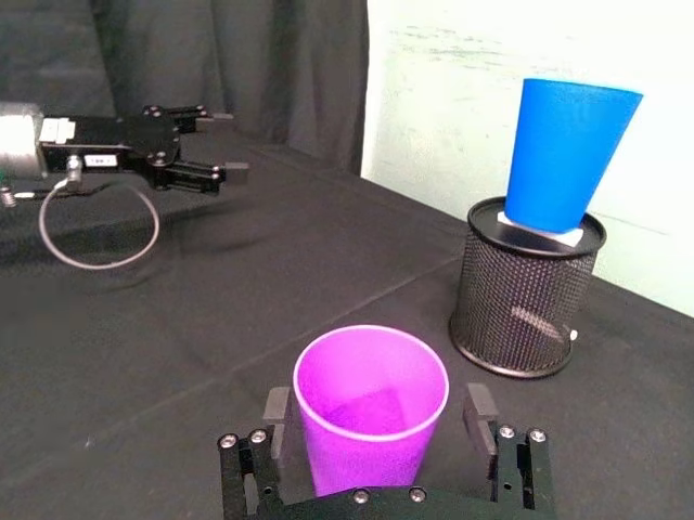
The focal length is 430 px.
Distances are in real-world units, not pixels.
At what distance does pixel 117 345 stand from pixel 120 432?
0.081 meters

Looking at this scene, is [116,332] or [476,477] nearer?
[476,477]

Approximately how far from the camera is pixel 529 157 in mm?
245

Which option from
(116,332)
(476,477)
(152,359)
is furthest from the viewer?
(116,332)

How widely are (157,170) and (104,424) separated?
0.187 metres

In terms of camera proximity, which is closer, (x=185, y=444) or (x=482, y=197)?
(x=185, y=444)

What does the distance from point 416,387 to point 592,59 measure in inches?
25.59

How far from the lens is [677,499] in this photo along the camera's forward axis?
0.719 feet

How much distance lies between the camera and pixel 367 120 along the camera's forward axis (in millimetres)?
975

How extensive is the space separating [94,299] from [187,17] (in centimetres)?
58.2

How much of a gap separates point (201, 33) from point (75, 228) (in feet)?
1.519

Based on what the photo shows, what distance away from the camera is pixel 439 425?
253 mm

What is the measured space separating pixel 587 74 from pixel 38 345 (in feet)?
2.411

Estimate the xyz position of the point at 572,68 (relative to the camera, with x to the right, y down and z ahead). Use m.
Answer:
(0.338, -0.288, 0.633)

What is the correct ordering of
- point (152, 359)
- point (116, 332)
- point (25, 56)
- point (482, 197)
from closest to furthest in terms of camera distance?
1. point (152, 359)
2. point (116, 332)
3. point (25, 56)
4. point (482, 197)

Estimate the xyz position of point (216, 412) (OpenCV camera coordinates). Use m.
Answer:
(-0.077, 0.090, 0.253)

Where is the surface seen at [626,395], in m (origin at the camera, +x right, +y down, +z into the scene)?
(0.185, 0.089, 0.279)

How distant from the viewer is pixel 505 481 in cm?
12.2

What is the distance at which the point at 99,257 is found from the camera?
40.1cm

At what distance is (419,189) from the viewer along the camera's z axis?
94.0cm

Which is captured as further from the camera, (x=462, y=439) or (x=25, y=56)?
(x=25, y=56)

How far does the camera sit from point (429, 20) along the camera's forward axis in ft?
2.590

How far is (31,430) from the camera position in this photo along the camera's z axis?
0.236m
